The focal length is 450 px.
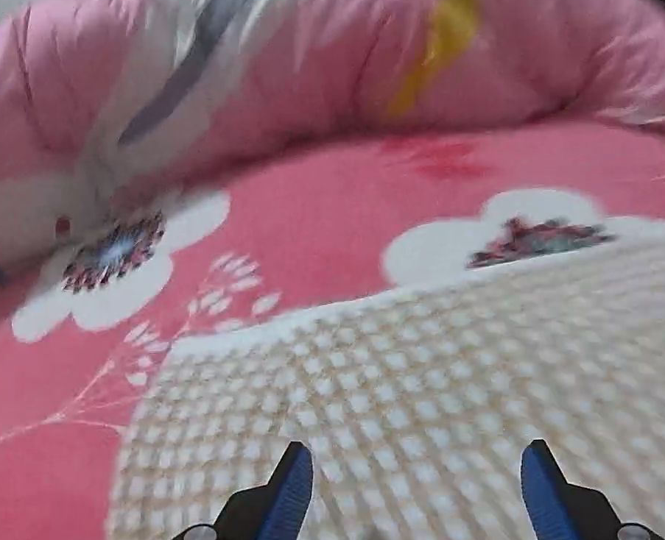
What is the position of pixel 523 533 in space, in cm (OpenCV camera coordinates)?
(6.3, 9.0, 12.6)

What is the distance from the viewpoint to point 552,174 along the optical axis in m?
0.394

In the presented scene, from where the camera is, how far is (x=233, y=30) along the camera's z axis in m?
0.393

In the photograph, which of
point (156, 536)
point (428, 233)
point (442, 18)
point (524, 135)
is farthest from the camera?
point (524, 135)

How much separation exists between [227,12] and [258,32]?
0.130 feet

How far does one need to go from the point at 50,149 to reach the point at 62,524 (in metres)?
0.358

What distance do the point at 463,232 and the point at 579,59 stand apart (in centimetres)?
33.6

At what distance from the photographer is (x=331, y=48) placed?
1.361 ft

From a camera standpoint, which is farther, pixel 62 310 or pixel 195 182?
pixel 195 182

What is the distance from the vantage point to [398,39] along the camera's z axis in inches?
16.24

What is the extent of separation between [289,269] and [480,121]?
0.970 ft

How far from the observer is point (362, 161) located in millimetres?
452

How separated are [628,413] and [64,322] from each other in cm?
41.6

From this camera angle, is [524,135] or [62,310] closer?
[62,310]

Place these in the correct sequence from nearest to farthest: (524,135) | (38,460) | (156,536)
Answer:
1. (156,536)
2. (38,460)
3. (524,135)

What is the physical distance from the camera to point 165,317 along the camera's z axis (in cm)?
32.3

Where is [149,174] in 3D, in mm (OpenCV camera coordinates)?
(-200, -107, 459)

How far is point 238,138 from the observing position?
45.8 centimetres

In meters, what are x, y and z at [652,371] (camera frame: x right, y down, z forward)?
(0.144, 0.042, 0.163)

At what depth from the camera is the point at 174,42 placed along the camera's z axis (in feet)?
1.251

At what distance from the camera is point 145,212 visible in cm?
47.7

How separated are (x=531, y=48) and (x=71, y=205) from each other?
0.537 metres
